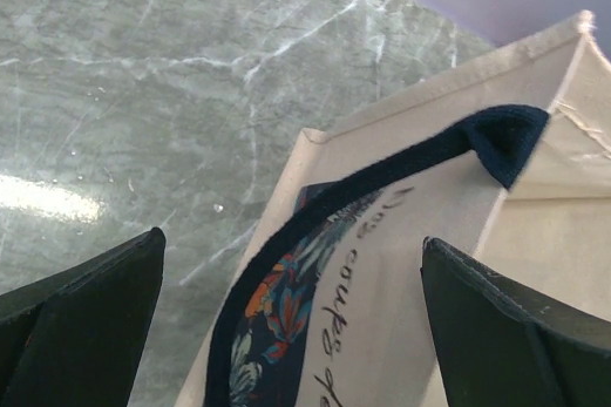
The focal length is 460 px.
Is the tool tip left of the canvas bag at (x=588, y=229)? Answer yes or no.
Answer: Yes.
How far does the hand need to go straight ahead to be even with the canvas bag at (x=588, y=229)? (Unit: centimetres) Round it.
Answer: About 9 cm.
